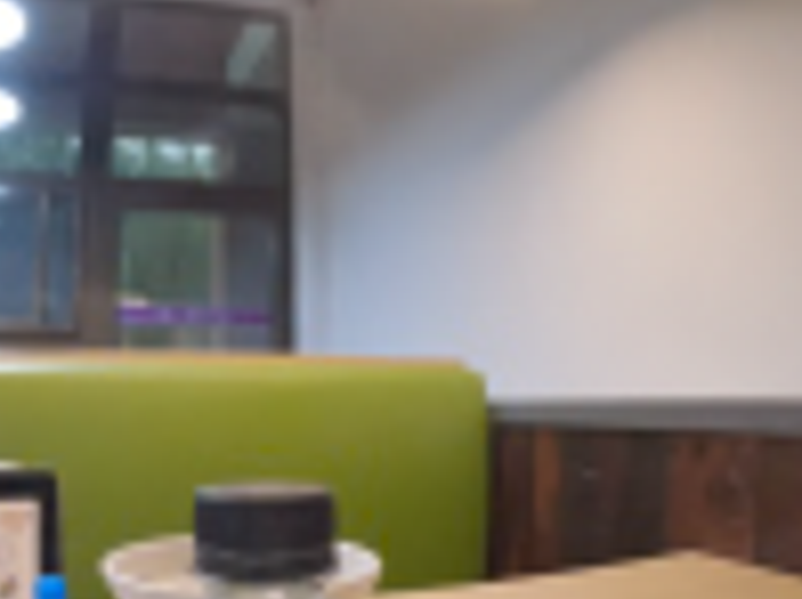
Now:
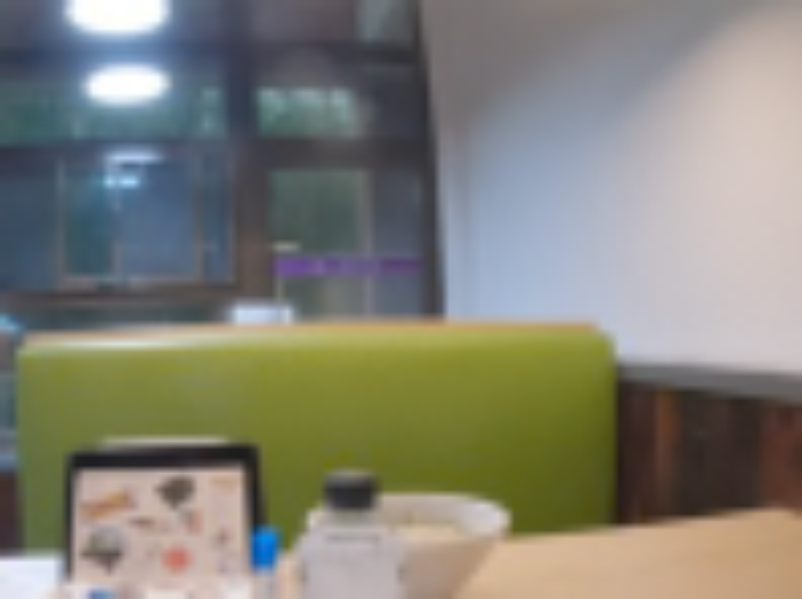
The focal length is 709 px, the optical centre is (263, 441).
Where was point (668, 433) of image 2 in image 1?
[550, 476]
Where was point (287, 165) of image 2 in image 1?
[140, 208]
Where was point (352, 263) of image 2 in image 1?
[200, 314]
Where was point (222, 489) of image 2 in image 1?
[10, 527]
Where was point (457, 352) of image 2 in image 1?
[307, 384]
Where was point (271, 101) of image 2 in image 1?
[130, 148]
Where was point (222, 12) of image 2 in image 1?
[89, 49]
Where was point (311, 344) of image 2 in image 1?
[142, 373]
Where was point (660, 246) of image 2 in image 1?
[535, 283]
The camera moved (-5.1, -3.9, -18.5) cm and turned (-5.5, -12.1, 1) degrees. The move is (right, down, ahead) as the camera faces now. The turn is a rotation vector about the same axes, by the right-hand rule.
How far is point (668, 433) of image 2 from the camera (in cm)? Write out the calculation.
Match in image 1: (550, 476)
Lens distortion: too large to triangulate
Depth by eye ≈ 125.8 cm
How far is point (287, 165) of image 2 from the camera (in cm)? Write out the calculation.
Match in image 1: (140, 208)
Lens distortion: too large to triangulate
Depth by eye ≈ 321.4 cm
